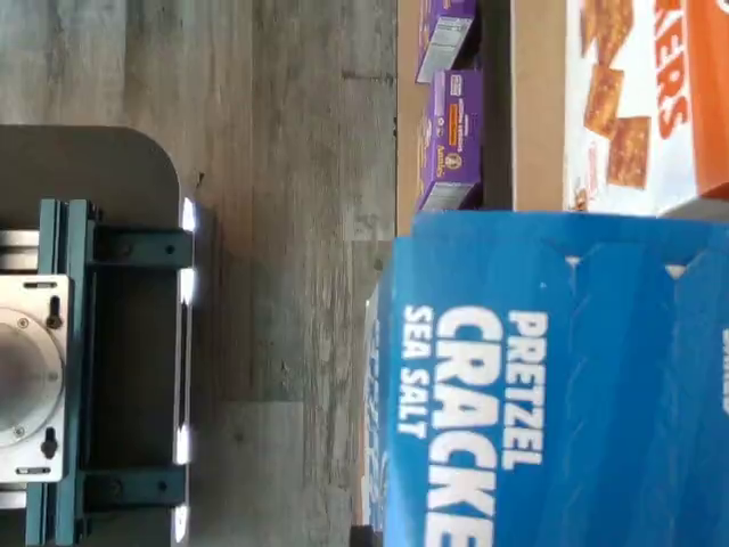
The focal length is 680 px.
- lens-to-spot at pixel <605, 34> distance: 29.6 centimetres
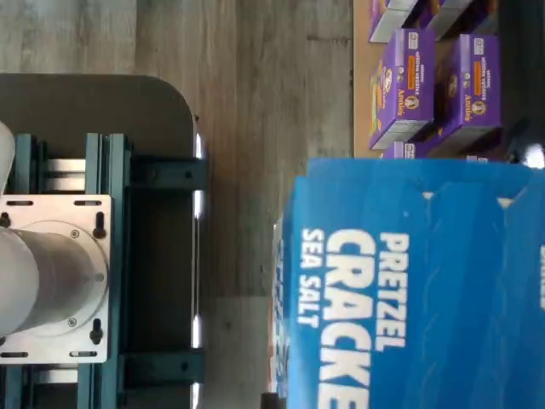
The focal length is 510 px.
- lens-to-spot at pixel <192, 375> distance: 61.2 centimetres
